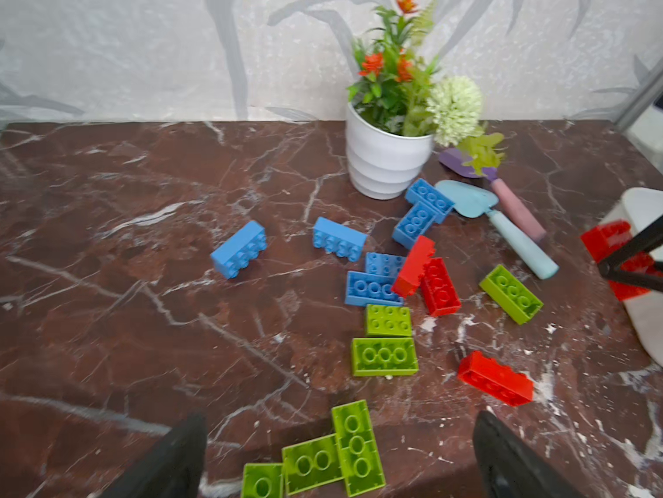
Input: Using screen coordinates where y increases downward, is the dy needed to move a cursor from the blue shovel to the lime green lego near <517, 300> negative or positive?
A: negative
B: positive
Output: B
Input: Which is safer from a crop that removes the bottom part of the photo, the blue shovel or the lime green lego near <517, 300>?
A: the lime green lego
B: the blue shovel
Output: B
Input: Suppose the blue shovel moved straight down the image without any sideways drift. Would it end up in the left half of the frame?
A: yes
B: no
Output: B
